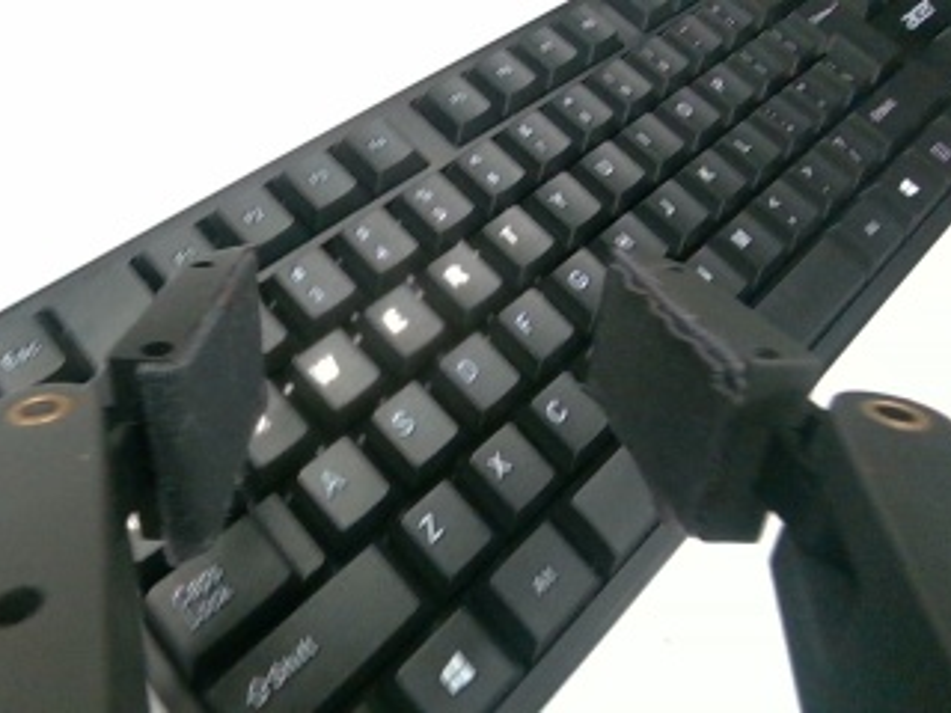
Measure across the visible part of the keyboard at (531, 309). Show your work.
Real size ≈ 13.1 cm
Edges: (410, 91), (667, 553)
Size in pixels = √((667 - 410)² + (553 - 91)²) = 529 px
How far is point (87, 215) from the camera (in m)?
0.164
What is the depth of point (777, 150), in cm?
18.2
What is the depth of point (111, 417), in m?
0.078
